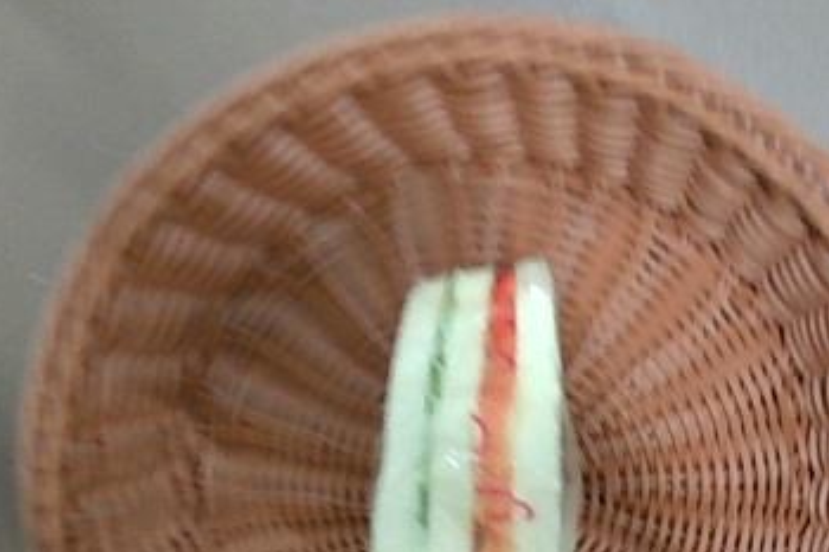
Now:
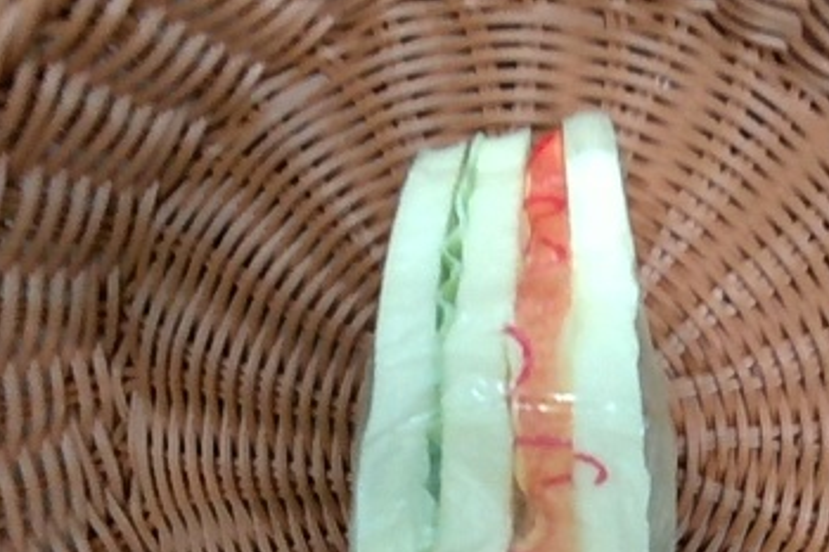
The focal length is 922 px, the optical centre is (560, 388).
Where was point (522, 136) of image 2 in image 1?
[487, 273]
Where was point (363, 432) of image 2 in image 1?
[377, 481]
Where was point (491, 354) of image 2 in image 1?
[461, 433]
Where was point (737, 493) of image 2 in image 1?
[641, 521]
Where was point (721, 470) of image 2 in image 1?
[629, 504]
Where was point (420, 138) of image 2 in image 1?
[417, 264]
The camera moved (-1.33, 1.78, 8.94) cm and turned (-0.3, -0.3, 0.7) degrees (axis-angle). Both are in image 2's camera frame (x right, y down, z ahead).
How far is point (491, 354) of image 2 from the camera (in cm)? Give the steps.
In image 1: (461, 433)
Lens distortion: small
Corrected for the turn = (461, 433) rotated by (0.3, 0.3, -0.7) degrees = (466, 429)
Parallax in y = 429 − 354 = 75 px
Pixels from centre = 429 − 388 = 41 px
Depth = (focal length × move down − pixels from centre × move ahead) / parallax = (922 × 1.78 − 41 × 8.94) / 75 = (1641.16 − 366.54) / 75 = 1274.62 / 75 = 17.0 cm
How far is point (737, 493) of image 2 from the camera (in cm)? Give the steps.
In image 1: (641, 521)
Lens distortion: small
Corrected for the turn = (641, 521) rotated by (0.3, 0.3, -0.7) degrees = (647, 515)
Parallax in x = 647 − 737 = -90 px
Pixels from centre = 647 − 560 = 87 px
Depth = (focal length × move right − pixels from centre × move ahead) / parallax = (922 × (-1.33) − 87 × 8.94) / (-90) = (-1226.26 − 777.78) / (-90) = -2004.04 / (-90) = 22.3 cm
